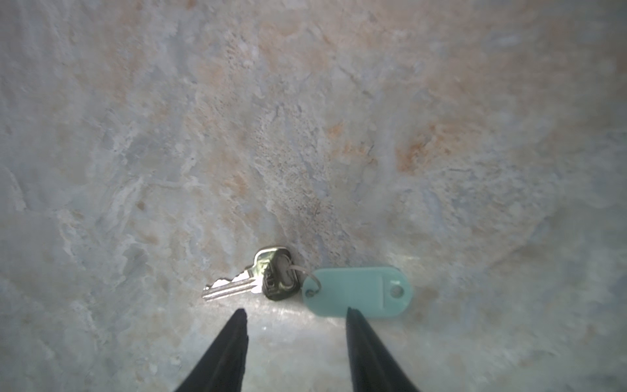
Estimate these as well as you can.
Q: After releasing the pale mint oblong plastic tag seen at (375, 290), which way in the camera image should the wrist move to get to the silver key seen at (247, 282), right or left?
A: left
Q: When pixel columns are numbered from the left, which object has the smaller column index, the pale mint oblong plastic tag seen at (375, 290) or the silver key seen at (247, 282)?
A: the silver key
